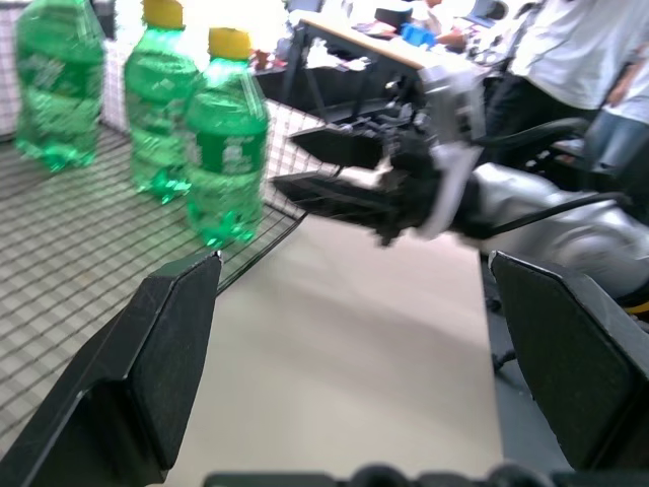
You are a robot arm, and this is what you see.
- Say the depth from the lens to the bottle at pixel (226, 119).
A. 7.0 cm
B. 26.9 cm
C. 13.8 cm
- B.
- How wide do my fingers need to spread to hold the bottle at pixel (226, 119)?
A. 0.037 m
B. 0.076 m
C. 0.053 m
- C.
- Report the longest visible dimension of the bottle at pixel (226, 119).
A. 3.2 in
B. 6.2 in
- B.
